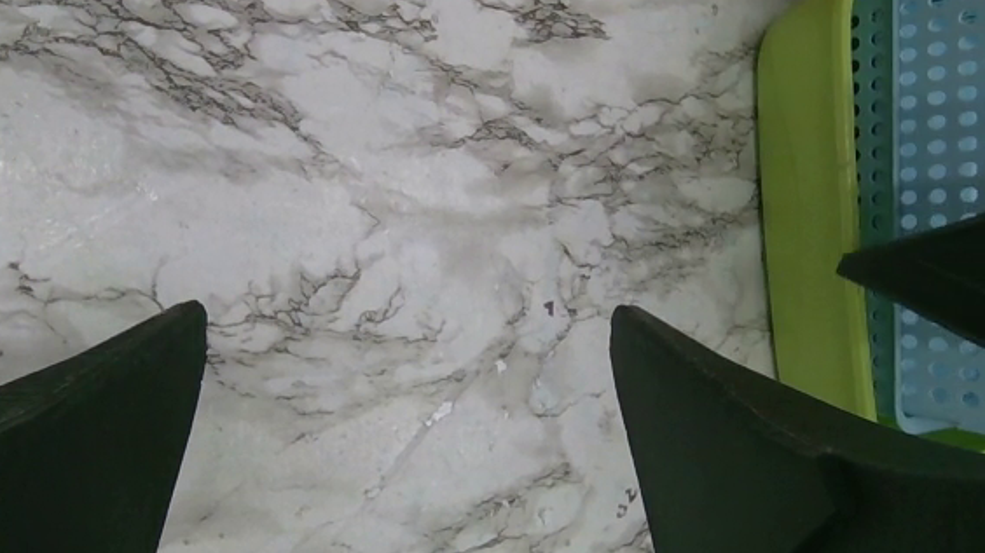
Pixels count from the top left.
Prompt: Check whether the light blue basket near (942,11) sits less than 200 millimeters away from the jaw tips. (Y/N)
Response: N

